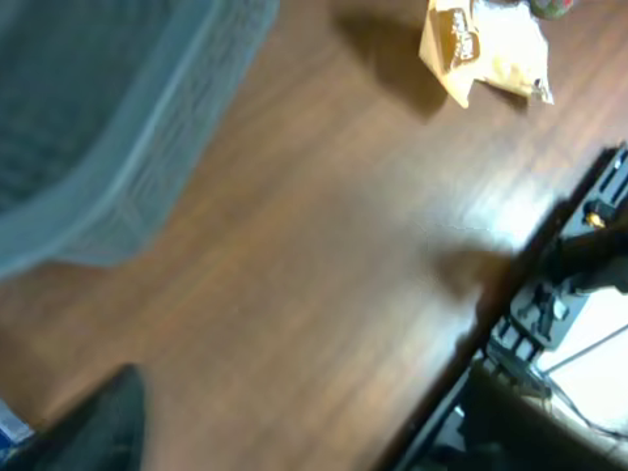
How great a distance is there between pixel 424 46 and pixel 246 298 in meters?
0.348

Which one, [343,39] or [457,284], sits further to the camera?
[343,39]

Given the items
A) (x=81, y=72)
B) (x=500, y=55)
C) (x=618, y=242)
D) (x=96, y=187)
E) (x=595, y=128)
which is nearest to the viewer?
(x=96, y=187)

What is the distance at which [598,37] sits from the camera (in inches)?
23.67

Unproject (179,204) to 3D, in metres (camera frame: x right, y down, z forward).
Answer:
(-0.134, -0.031, 0.427)

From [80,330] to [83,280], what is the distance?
0.045 metres

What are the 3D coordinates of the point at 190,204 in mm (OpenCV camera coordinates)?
(-124, -31, 429)

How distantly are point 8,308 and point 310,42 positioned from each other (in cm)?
41.5

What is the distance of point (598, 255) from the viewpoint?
39.2 centimetres

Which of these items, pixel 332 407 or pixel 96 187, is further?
pixel 332 407

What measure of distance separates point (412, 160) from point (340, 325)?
8.17 inches

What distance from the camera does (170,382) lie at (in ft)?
1.270

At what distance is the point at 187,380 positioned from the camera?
0.390 meters

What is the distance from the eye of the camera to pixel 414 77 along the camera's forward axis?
519mm

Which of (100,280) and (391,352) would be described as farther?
(391,352)

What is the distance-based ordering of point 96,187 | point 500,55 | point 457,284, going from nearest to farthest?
point 96,187, point 457,284, point 500,55

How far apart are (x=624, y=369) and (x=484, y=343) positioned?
1.404 m

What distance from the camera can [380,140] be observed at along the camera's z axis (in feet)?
1.604

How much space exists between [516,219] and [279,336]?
1.022ft

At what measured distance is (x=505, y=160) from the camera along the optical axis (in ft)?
1.699

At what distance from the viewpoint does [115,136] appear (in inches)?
5.85

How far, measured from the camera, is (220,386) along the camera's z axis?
394 millimetres

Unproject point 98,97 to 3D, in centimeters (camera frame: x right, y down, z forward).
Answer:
(-20.6, -13.2, 40.9)
